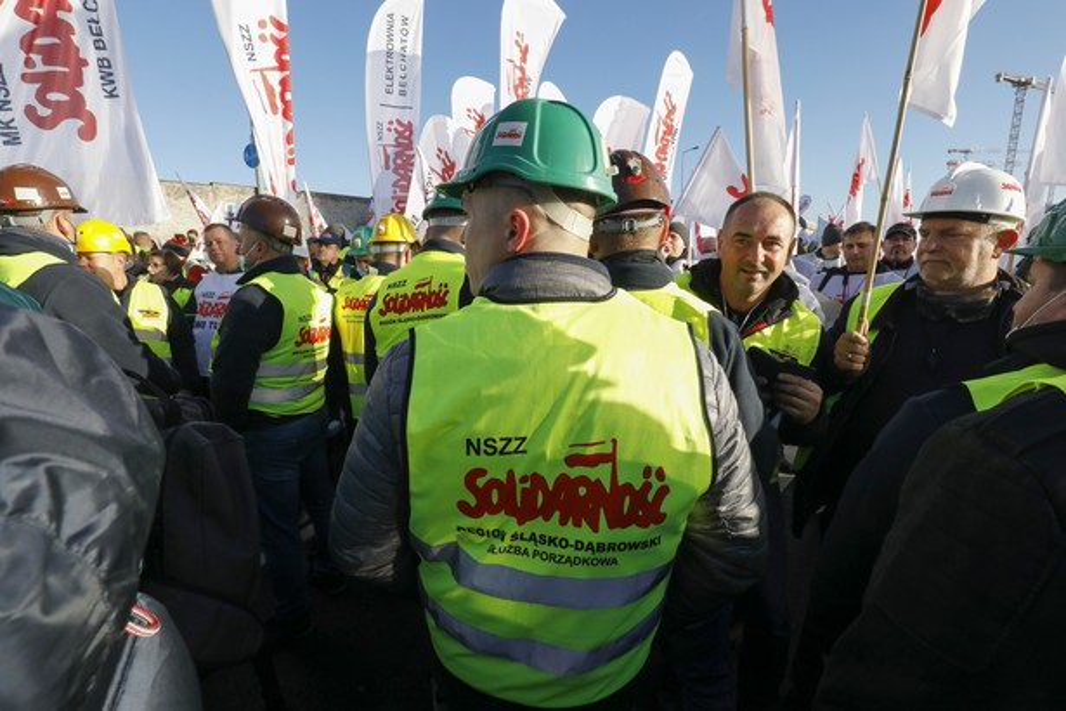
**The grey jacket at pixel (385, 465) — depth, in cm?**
98.2

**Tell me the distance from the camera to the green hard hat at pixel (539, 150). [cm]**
102.3

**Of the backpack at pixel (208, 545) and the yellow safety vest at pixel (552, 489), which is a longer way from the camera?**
backpack

